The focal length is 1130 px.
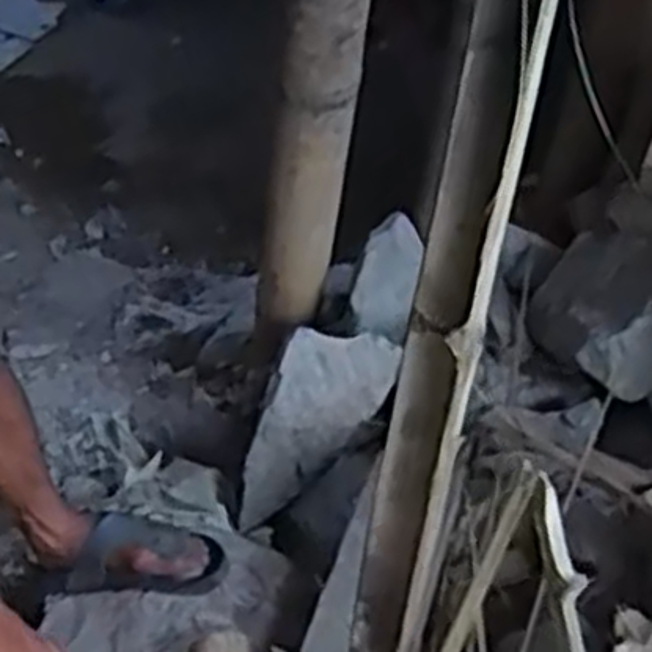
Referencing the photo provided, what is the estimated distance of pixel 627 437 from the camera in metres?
1.45

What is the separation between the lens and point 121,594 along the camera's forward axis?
1.34 metres

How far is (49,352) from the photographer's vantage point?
1962 mm

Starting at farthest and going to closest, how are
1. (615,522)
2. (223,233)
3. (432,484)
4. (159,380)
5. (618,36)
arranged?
(223,233) → (159,380) → (618,36) → (615,522) → (432,484)

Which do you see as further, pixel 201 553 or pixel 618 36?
pixel 618 36

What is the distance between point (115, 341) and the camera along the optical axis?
201.1cm

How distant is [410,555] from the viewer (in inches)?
31.62

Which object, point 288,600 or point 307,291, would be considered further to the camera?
point 307,291

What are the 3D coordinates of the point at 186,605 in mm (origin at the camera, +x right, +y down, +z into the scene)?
(-165, 329, 1307)

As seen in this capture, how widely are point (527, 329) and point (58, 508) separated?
681mm

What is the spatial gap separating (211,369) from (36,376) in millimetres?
295

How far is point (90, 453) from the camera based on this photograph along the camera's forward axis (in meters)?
1.76

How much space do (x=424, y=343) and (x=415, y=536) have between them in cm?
14.4

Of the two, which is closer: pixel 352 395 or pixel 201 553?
pixel 201 553

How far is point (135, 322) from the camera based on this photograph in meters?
2.05

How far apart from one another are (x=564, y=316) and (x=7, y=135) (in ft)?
5.69

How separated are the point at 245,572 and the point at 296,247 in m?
0.54

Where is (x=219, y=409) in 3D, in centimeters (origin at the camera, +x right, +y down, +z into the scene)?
(-17.9, 14.0, 188.7)

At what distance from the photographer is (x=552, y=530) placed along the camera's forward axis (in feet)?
2.34

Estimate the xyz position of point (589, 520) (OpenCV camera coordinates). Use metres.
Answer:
(0.316, 0.234, 1.347)

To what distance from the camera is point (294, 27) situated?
1.41m

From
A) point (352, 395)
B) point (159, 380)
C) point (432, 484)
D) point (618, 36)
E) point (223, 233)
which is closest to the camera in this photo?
point (432, 484)

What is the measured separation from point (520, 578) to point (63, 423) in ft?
2.74
